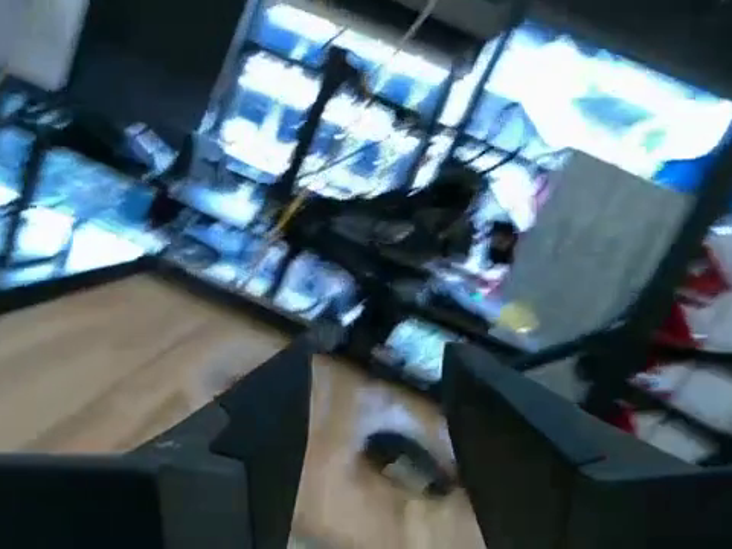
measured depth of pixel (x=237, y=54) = 2568 mm
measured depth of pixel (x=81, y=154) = 2386 mm
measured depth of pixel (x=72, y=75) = 2488 mm
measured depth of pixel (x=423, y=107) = 2437 mm
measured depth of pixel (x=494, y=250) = 675 mm
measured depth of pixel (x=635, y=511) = 48 mm
